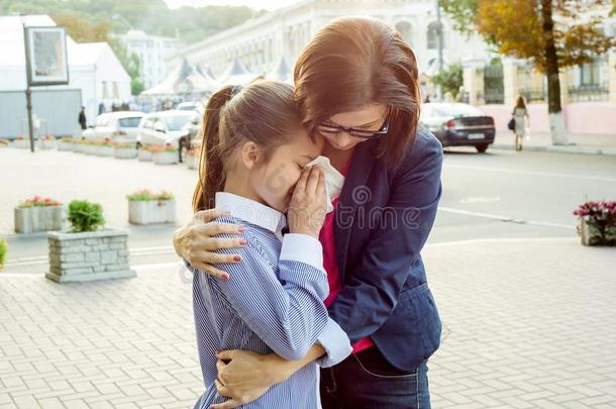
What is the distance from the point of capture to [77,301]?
8156mm

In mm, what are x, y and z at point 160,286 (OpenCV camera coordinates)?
(-1326, 733, 8727)

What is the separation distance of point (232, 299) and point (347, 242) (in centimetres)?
35

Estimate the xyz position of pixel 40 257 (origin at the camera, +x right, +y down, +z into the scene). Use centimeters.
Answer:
(-306, 60, 1116)

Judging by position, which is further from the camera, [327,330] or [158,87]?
[158,87]

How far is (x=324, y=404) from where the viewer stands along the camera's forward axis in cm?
251

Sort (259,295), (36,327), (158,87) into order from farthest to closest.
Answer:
(158,87)
(36,327)
(259,295)

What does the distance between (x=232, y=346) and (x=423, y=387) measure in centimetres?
55

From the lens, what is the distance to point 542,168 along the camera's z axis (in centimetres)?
2052

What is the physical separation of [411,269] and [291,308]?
1.43 feet

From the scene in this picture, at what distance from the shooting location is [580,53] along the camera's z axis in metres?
28.1

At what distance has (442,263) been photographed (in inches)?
379

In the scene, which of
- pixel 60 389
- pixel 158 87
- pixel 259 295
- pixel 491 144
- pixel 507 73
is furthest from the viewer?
pixel 158 87

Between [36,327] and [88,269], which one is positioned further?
[88,269]

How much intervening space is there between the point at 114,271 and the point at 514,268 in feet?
12.4

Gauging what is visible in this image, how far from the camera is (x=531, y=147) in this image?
27.6 meters

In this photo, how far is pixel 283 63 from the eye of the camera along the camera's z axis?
150 feet

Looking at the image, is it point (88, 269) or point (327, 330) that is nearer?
point (327, 330)

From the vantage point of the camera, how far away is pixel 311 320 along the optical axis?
2068 millimetres

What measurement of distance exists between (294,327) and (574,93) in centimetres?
3430

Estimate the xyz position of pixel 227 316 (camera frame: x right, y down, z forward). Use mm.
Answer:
(-175, 244, 2123)

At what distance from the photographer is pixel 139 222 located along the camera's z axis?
45.4 feet

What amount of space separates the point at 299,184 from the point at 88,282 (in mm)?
7265
